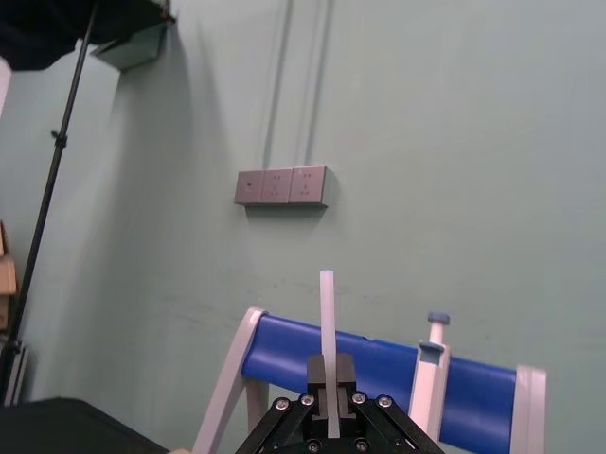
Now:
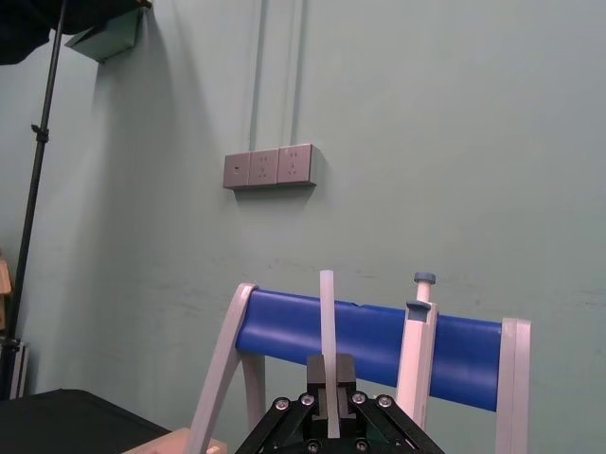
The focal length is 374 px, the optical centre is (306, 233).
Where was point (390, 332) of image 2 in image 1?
[401, 371]
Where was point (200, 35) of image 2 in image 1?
[221, 52]
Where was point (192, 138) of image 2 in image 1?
[207, 152]
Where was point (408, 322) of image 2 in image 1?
[420, 363]
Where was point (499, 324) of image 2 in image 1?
[514, 372]
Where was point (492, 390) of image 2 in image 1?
[505, 441]
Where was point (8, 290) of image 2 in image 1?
[12, 290]
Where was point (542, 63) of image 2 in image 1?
[560, 101]
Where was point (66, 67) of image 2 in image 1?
[89, 75]
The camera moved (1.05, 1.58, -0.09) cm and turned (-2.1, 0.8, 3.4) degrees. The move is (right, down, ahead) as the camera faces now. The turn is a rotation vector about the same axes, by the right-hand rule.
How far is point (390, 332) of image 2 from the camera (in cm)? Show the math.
Match in image 1: (401, 371)
Lens distortion: small
Corrected for the turn = (401, 371) rotated by (2.1, -0.8, -3.4) degrees = (402, 350)
Parallax in y = 350 − 332 = 18 px
Pixels from centre = 350 − 233 = 117 px
Depth = (focal length × move down − pixels from centre × move ahead) / parallax = (374 × 1.58 − 117 × (-0.09)) / 18 = (590.92 − (-10.53)) / 18 = 601.45 / 18 = 33.4 cm
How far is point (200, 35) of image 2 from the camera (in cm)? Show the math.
Match in image 1: (221, 52)
Lens distortion: small
Corrected for the turn = (221, 52) rotated by (2.1, -0.8, -3.4) degrees = (203, 40)
Parallax in y = 40 − 35 = 5 px, too small to triangulate
Estimated depth ≈ 118.1 cm
